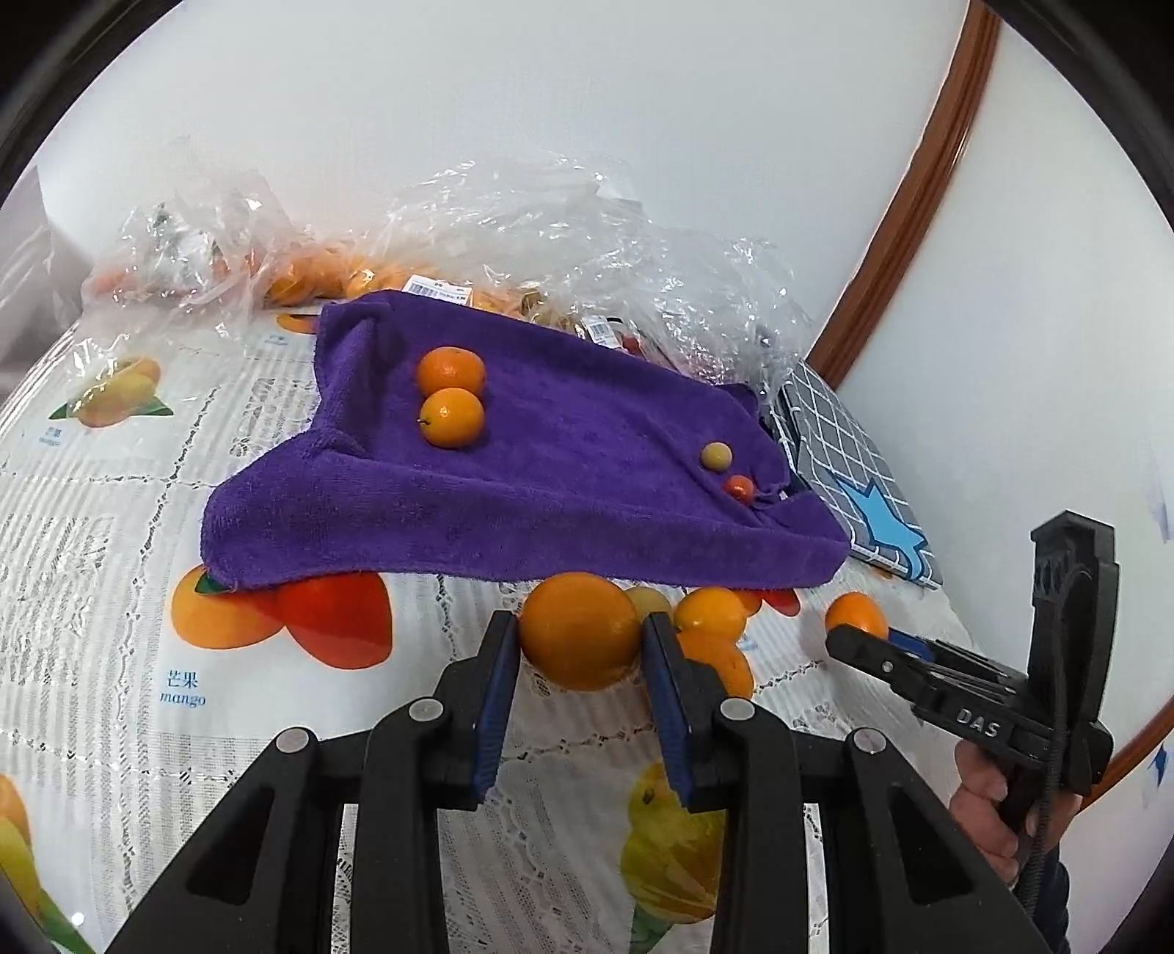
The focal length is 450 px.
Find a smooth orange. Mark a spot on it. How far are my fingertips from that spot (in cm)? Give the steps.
Where the fingertips would meet: at (579, 625), depth ≈ 13.1 cm
Smooth orange: at (577, 624), depth ≈ 11.3 cm
Ahead = object depth − fingertip depth = 11.3 − 13.1 = -1.8 cm
Right of the fingertips ≈ -0.1 cm
Down from the fingertips ≈ -0.5 cm
Distance = √(ahead² + right² + down²) = √((-1.8)² + (-0.1)² + (-0.5)²) = 1.9 cm
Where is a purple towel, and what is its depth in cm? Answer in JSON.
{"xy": [585, 472], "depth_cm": 26.4}
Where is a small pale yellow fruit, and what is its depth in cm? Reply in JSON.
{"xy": [715, 455], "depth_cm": 33.1}
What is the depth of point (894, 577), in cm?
37.2
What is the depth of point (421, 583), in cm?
16.6
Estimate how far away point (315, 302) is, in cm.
29.8
